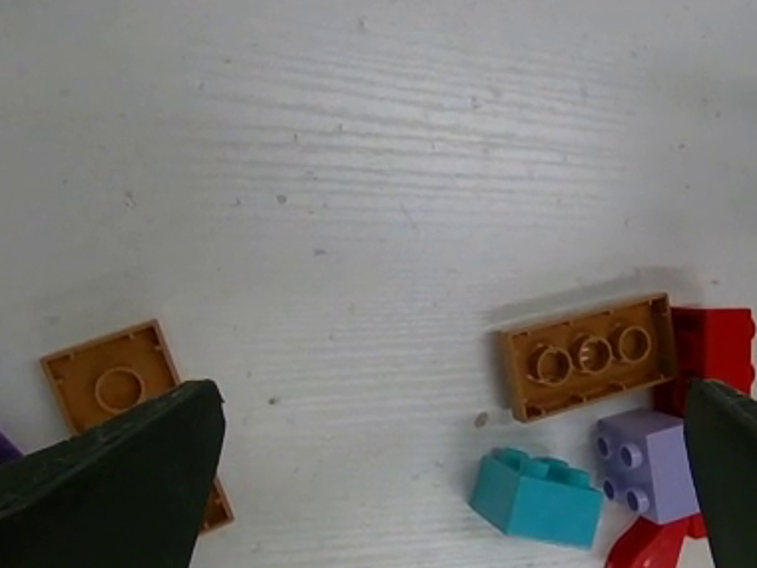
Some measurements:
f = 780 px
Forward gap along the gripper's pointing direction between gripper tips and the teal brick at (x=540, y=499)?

27 mm in the pointing direction.

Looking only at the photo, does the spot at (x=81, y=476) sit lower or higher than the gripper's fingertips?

In the photo, the spot at (x=81, y=476) appears lower than the gripper's fingertips.

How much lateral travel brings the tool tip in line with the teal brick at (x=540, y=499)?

26 mm right, roughly.

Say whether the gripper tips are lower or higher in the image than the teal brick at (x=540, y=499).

In the image, the gripper tips appear higher than the teal brick at (x=540, y=499).

